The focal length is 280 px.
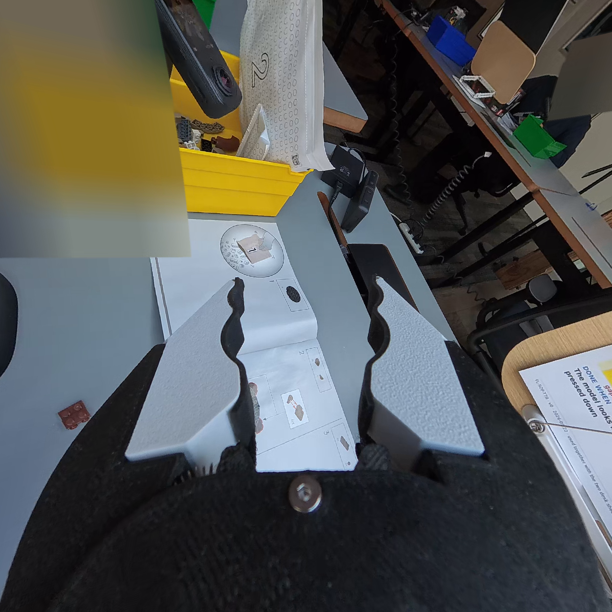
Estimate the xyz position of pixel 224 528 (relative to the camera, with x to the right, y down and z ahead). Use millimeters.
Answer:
(-14, 37, 47)

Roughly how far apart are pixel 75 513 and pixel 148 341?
0.820ft

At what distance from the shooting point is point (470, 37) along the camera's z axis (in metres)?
2.878

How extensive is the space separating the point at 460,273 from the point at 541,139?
31.70 inches

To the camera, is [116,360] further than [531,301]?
No

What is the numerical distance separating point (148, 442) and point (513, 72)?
209.9cm

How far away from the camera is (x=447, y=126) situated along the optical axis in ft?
11.333

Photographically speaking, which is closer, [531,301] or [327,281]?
[327,281]

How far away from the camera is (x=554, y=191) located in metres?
1.322

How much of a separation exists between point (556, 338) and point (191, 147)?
50.1 centimetres

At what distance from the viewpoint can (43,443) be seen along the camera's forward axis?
0.700 feet

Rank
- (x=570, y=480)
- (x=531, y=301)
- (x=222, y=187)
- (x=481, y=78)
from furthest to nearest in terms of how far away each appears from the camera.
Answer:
1. (x=481, y=78)
2. (x=531, y=301)
3. (x=222, y=187)
4. (x=570, y=480)

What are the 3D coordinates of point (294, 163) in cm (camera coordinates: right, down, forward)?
(-1.4, -17.0, 32.5)

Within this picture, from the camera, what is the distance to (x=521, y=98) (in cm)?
153.6

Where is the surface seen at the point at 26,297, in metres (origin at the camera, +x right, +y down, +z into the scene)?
(-0.247, -0.007, 0.247)

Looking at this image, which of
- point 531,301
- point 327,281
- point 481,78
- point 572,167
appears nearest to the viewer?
point 327,281

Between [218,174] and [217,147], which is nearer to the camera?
[218,174]

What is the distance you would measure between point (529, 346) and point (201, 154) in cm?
38.8

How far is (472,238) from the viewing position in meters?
1.777

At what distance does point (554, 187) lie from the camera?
1.357m

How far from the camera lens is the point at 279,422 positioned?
29.6cm

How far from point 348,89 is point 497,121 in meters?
1.374

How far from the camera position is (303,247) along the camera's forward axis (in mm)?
425
